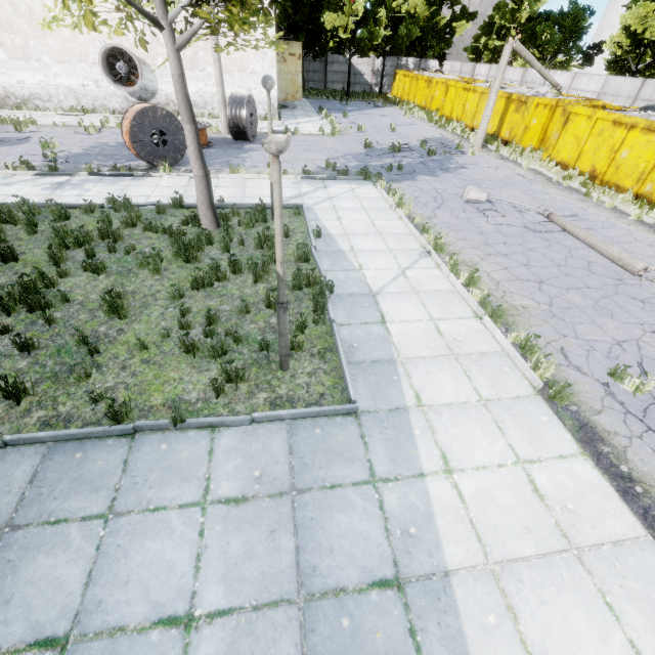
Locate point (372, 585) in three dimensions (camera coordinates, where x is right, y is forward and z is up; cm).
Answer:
(44, 325, -256)

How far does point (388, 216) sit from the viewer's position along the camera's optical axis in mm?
10602

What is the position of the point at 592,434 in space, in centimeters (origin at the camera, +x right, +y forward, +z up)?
(382, 473, -155)

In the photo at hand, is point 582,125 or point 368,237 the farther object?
point 582,125

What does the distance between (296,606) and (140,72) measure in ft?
86.0

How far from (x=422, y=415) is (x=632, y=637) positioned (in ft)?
9.17

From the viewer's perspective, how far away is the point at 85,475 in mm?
3895

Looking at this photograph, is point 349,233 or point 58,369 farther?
point 349,233

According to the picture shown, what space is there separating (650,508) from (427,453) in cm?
267

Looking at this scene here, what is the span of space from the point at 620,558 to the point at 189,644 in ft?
14.6

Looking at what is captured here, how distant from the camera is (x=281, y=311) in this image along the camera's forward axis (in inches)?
178

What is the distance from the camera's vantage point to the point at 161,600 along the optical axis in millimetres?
3072

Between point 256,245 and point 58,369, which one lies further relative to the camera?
point 256,245

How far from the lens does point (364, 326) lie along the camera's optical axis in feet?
20.6

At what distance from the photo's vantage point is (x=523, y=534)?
3.68m

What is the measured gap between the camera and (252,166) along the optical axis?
46.0ft

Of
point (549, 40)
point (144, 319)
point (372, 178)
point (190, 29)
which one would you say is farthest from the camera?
point (549, 40)

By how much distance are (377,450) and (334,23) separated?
3962 centimetres

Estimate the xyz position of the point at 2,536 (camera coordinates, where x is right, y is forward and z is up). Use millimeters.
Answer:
(-3354, 3381, -2161)

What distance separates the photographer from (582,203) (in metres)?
12.8

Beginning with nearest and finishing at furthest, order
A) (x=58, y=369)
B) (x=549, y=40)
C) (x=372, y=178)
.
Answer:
(x=58, y=369) → (x=372, y=178) → (x=549, y=40)

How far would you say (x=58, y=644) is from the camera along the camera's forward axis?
2.81m

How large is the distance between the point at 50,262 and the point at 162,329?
4.16 metres
